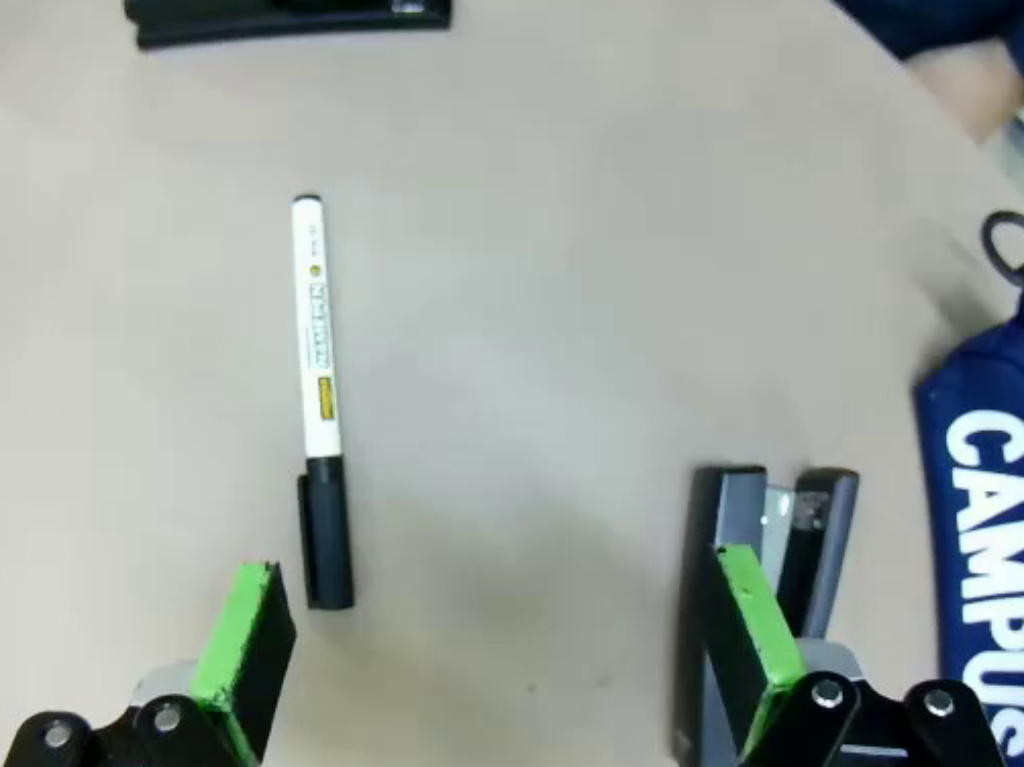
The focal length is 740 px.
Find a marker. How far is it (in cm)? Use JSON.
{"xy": [321, 490], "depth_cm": 22.9}
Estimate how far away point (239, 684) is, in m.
0.104
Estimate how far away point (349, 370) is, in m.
0.244
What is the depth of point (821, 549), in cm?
22.7
